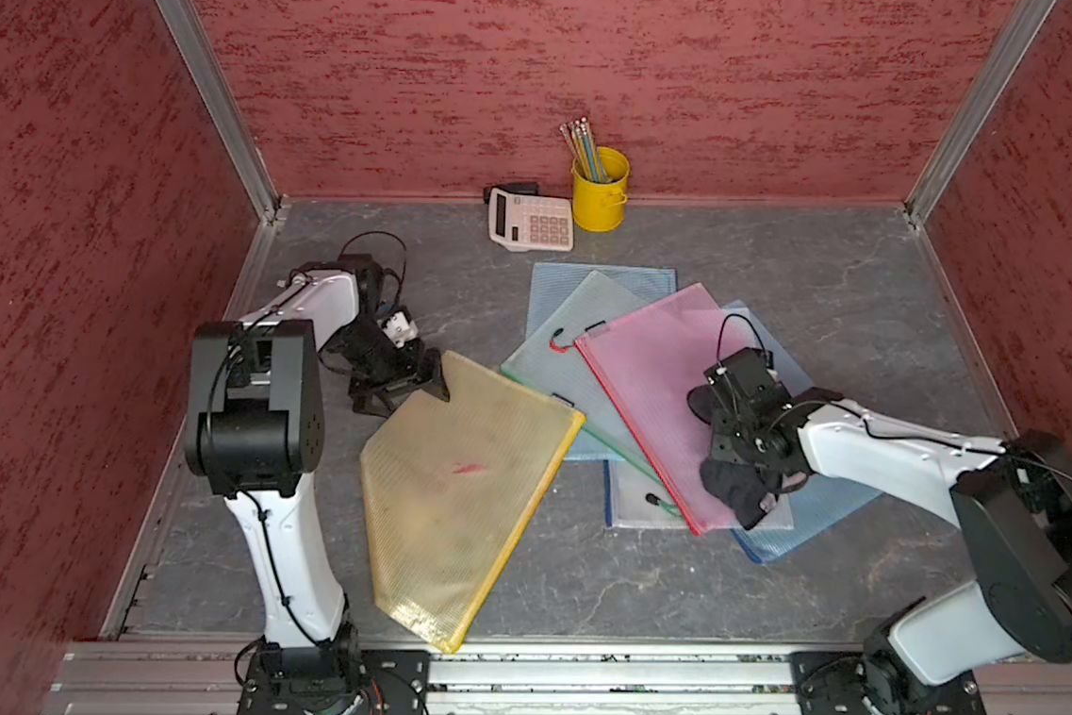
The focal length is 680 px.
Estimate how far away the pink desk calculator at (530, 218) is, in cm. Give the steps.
Real size ≈ 15.0 cm
Endpoints: (487, 218), (572, 218)
Size in the image = 572 − 487 = 85 px
Distance from the camera = focal length × real size / size in the image = 680 × 15.0 / 85 = 120.0 cm
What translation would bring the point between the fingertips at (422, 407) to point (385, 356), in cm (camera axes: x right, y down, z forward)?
-2.6, -8.6, -10.1
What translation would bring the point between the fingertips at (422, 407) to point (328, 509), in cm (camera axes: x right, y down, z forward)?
-10.6, 11.6, -7.5
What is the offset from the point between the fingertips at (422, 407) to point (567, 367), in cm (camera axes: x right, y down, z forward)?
20.3, -4.9, 5.7
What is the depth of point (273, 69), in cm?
106.0
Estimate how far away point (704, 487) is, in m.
0.89
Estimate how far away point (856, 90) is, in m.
1.07
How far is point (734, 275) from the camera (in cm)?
113.8
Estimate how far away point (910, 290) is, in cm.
111.9
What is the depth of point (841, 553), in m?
0.86
